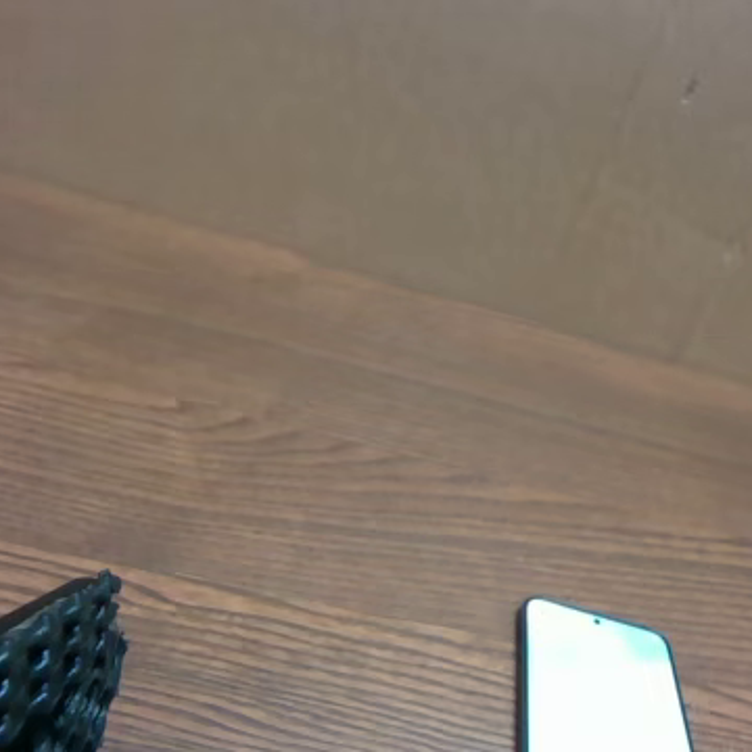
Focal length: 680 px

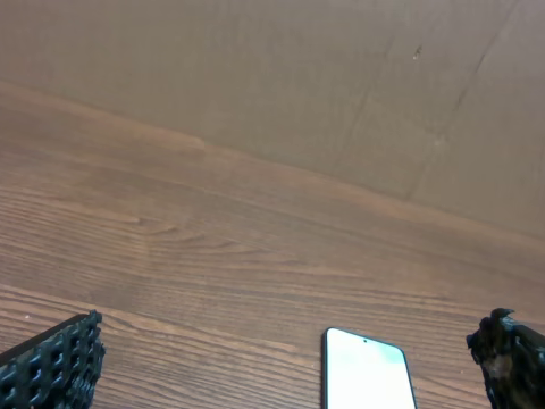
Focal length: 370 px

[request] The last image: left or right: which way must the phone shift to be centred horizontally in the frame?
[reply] left
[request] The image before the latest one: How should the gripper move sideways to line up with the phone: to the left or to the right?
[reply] right
